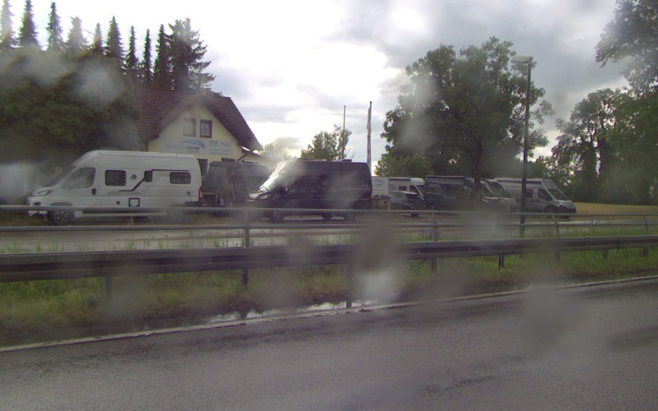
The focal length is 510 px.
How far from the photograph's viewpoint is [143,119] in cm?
3195

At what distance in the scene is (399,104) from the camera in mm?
31614

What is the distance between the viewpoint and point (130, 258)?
21.6 ft

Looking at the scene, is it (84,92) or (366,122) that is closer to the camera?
(84,92)

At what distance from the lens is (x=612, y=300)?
8.15m

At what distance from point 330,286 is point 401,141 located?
22.3 m

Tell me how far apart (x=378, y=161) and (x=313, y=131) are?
14.3 m

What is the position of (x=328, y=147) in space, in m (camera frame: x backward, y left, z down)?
(-65.65, 0.15, -7.14)

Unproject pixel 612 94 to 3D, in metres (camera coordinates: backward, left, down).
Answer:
(-51.06, -27.43, -10.39)

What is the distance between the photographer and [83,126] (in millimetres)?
19479

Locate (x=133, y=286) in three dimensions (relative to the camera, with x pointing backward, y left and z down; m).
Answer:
(-7.36, 2.89, 1.14)

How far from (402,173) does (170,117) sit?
20932 mm

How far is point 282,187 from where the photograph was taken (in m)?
21.9

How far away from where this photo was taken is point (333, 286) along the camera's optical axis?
8.01 m

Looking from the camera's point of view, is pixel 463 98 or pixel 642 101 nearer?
pixel 463 98

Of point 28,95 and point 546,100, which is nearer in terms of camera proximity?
point 28,95

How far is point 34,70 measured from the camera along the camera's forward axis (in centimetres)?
1914

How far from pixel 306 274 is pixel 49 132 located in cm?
1434

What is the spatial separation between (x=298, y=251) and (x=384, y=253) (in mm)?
1697

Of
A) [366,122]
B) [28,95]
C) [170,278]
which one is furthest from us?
[366,122]

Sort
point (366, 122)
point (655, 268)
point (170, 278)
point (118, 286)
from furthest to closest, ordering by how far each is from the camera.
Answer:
1. point (366, 122)
2. point (655, 268)
3. point (170, 278)
4. point (118, 286)

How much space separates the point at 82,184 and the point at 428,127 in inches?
721

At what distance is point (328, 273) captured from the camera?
9.17m
